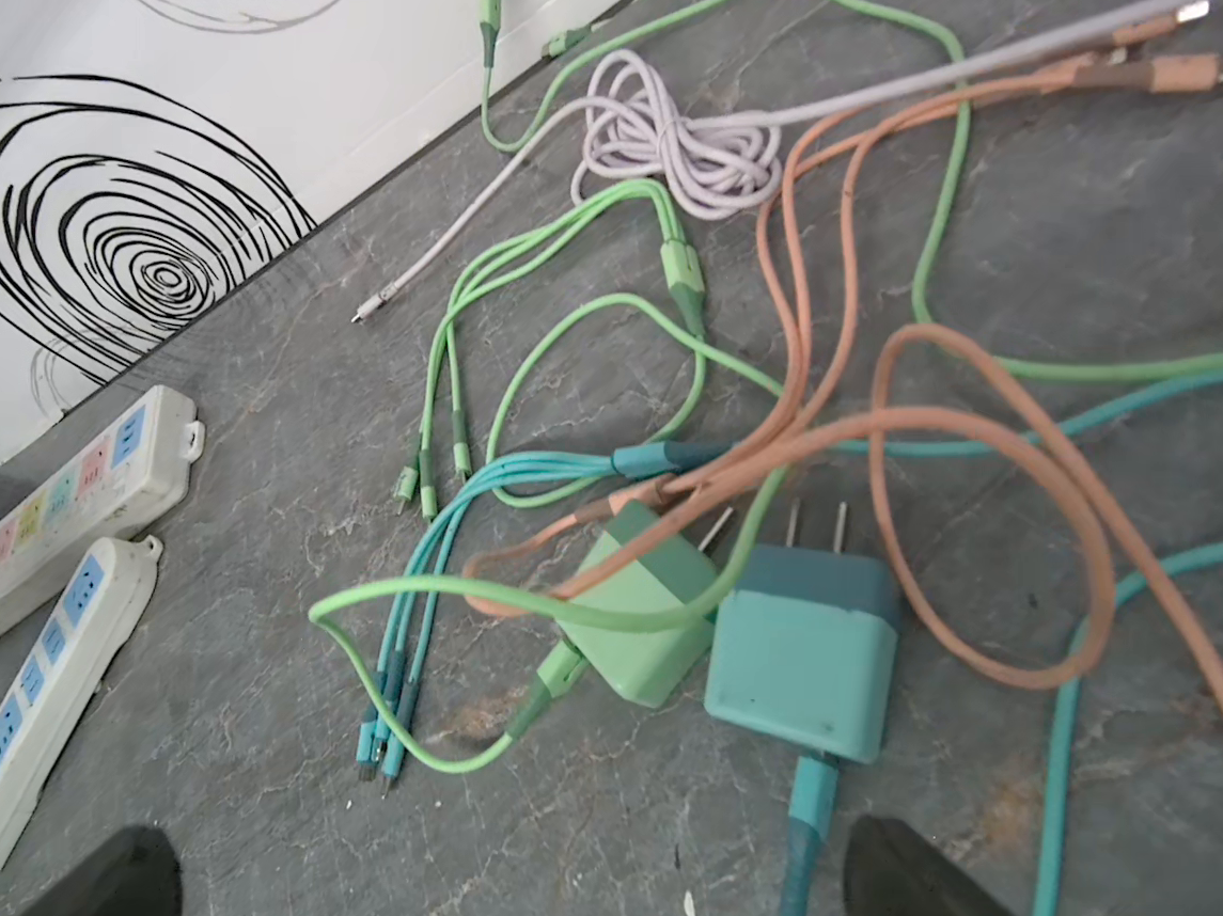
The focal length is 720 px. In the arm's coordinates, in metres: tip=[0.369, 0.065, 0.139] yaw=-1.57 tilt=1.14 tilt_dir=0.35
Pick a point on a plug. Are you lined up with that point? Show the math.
Plug: pixel (812, 609)
Going straight down, the gripper lands at: (786, 883)
Gap right in the image ≈ 0.023 m
Gap up in the image ≈ 0.056 m
Image right, in the arm's axes = (cos(yaw), sin(yaw)) = (cos(-1.57), sin(-1.57)) = (0.001, -1.000)
Image up, in the arm's axes = (-sin(yaw), cos(yaw)) = (1.000, 0.001)
Move = gap right · image right + gap up · image up = 0.023 · (0.001, -1.000) + 0.056 · (1.000, 0.001) = (0.056, -0.023) m
Target = tip + move = (0.369, 0.065) + (0.056, -0.023) = (0.425, 0.042) m
Distance to move = √(0.056² + (-0.023)²) = 0.061 m
Lined up (within 0.02 m)? 0.061 ≥ 0.02, so no
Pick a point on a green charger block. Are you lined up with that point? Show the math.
Green charger block: pixel (641, 662)
Going straight down, the gripper lands at: (786, 883)
Gap right in the image ≈ -0.027 m
Gap up in the image ≈ 0.052 m
Image right, in the arm's axes = (cos(yaw), sin(yaw)) = (cos(-1.57), sin(-1.57)) = (0.001, -1.000)
Image up, in the arm's axes = (-sin(yaw), cos(yaw)) = (1.000, 0.001)
Move = gap right · image right + gap up · image up = -0.027 · (0.001, -1.000) + 0.052 · (1.000, 0.001) = (0.052, 0.027) m
Target = tip + move = (0.369, 0.065) + (0.052, 0.027) = (0.421, 0.092) m
Distance to move = √(0.052² + 0.027²) = 0.059 m
Lined up (within 0.02 m)? 0.059 ≥ 0.02, so no
